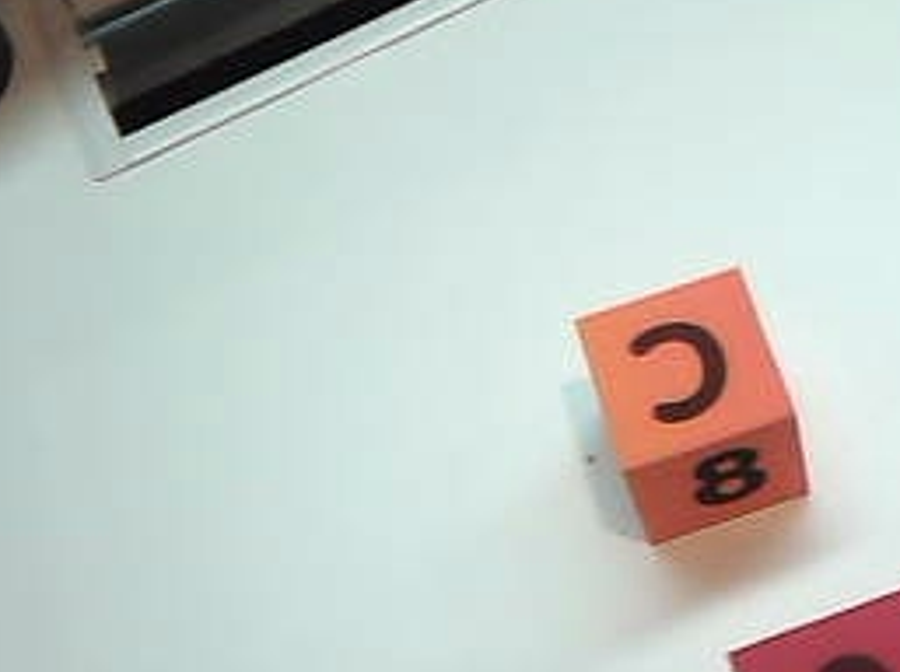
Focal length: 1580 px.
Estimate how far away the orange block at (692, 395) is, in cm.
45.9
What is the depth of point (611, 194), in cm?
53.6
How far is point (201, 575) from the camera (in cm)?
48.3
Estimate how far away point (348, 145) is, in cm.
56.7
